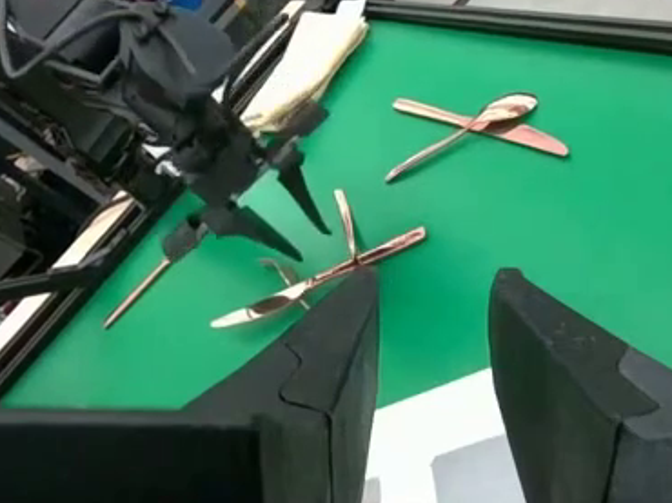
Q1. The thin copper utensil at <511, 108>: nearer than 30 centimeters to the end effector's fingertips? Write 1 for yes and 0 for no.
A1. 0

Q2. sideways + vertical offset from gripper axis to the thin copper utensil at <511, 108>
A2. right 10.8 centimeters, down 6.4 centimeters

